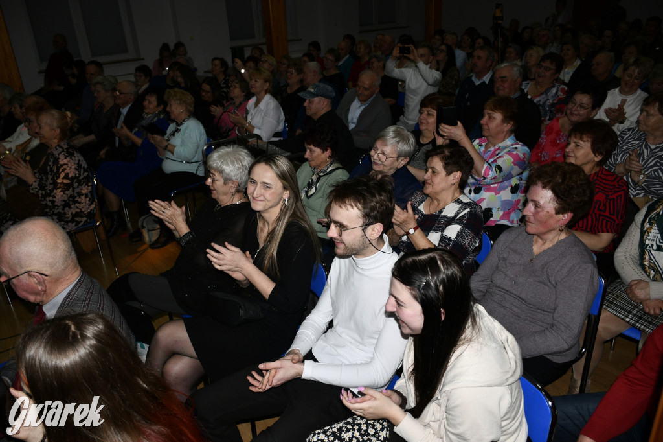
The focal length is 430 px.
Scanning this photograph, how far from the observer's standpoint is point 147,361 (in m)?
2.06

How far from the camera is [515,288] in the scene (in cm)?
191

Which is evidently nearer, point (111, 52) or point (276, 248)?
point (276, 248)

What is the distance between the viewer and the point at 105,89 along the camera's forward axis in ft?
15.8

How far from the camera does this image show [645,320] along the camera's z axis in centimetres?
204

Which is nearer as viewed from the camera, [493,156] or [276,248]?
[276,248]

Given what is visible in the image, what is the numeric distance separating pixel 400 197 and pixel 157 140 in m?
2.59

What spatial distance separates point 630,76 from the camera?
391cm

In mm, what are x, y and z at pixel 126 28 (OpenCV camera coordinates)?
(-4354, -4093, 9227)

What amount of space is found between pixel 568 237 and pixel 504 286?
34cm

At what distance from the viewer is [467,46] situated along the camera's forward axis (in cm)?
841

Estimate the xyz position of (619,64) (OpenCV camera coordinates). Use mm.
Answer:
(3984, -2165, 6012)

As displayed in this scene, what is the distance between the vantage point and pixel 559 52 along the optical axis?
24.8 ft

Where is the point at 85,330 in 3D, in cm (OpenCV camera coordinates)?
(-64, 28, 113)

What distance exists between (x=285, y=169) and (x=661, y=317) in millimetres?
1908

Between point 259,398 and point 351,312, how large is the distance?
490 mm

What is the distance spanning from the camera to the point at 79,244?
4.21 metres

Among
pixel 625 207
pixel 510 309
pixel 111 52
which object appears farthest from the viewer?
pixel 111 52

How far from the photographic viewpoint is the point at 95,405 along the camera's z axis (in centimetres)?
107

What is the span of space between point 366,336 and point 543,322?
751 mm

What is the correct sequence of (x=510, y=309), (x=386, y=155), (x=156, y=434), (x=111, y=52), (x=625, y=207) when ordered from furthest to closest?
(x=111, y=52) → (x=386, y=155) → (x=625, y=207) → (x=510, y=309) → (x=156, y=434)

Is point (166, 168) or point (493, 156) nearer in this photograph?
point (493, 156)

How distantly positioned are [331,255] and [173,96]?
2.51m
